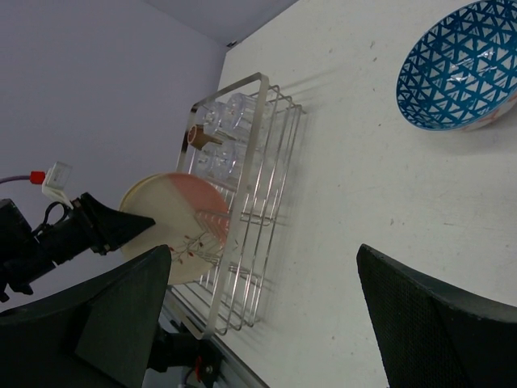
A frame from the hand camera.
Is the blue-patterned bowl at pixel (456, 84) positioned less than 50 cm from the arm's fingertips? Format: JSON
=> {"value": true}
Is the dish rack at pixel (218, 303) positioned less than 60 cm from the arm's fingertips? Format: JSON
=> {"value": true}
